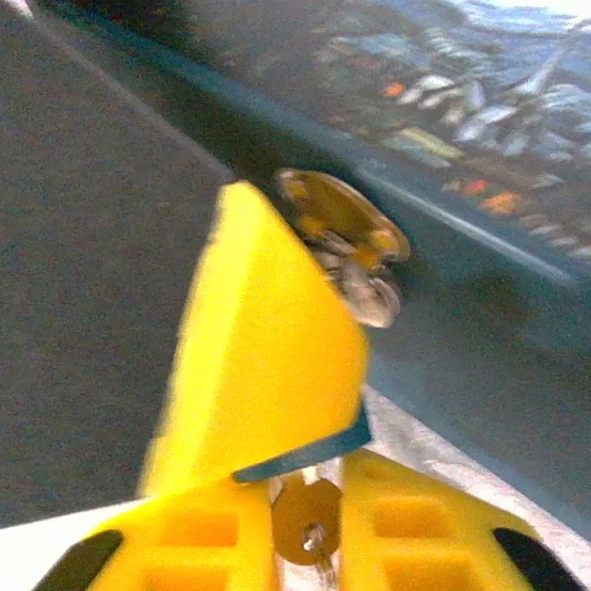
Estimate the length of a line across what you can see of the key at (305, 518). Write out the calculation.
Real span ≈ 1.3 cm
Edge pixels: (303, 565), (308, 484)
Apparent span = √((308 - 303)² + (565 - 484)²) = 81 px
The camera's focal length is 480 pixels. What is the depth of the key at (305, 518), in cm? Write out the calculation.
Depth = focal length · real span / apparent span = 480 · 1.3 / 81 = 7.7 cm
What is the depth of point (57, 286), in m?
0.05
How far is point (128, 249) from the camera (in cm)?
5.0
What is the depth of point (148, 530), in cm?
6.6
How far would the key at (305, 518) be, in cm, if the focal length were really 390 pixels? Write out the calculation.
Depth = focal length · real span / apparent span = 390 · 1.3 / 81 = 6.3 cm
